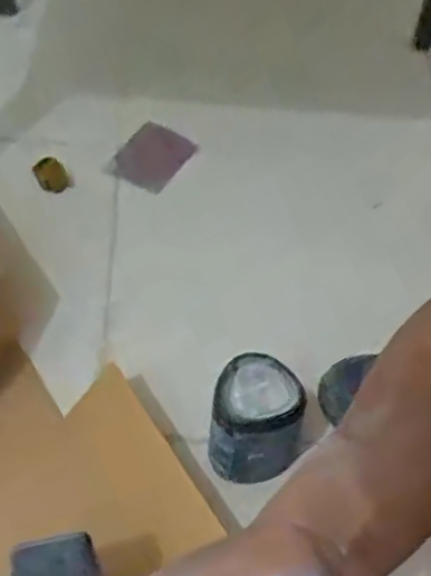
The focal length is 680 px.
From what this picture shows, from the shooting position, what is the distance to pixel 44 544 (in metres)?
0.433

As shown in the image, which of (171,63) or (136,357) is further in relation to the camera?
(171,63)

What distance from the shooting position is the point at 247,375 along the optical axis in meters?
0.566

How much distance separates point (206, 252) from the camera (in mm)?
937

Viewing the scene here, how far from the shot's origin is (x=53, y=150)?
0.966 metres

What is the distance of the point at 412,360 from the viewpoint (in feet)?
1.152

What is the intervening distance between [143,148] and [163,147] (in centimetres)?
3.2

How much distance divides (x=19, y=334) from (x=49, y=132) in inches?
14.39

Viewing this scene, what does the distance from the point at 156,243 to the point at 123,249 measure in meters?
0.046

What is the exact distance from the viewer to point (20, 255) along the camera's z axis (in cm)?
92.6

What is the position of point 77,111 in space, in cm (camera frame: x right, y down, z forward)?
(-17.9, -21.7, 96.9)

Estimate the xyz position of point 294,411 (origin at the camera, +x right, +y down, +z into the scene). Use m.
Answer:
(0.064, 0.101, 0.552)

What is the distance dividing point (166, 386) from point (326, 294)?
0.260 metres

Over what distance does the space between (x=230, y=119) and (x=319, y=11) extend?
0.195 meters

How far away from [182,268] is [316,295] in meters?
0.199

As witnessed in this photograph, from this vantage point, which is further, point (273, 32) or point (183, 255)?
point (273, 32)

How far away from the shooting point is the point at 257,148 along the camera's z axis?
3.283 ft

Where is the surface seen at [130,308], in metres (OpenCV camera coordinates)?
(-0.111, 0.030, 0.904)

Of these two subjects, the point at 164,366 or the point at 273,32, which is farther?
the point at 273,32

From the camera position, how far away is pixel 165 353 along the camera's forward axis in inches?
37.41

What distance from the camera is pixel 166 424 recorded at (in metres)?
0.671
